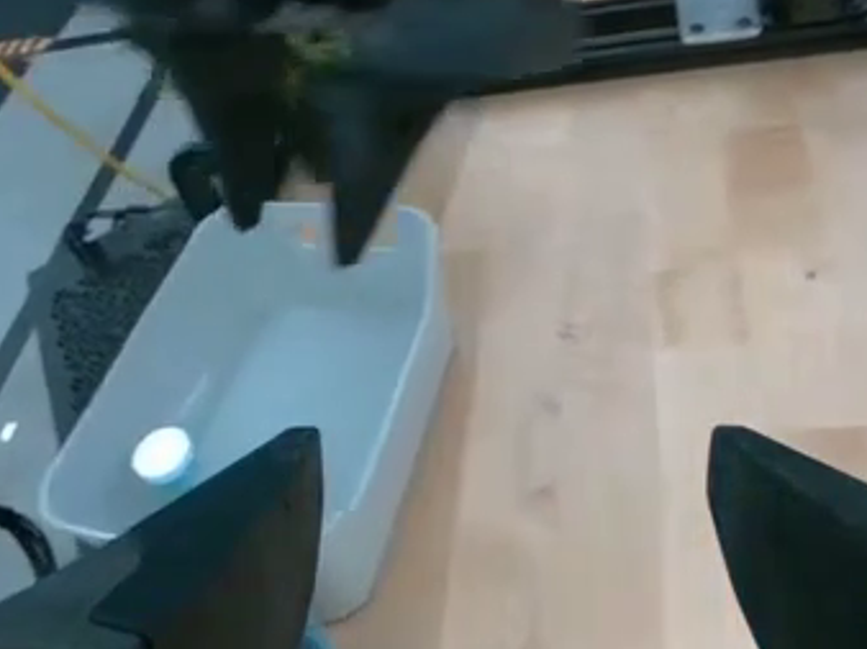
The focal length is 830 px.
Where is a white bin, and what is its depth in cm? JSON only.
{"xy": [280, 342], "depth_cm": 48.4}
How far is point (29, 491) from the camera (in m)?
1.544
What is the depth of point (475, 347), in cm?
45.3
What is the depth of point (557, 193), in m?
0.515
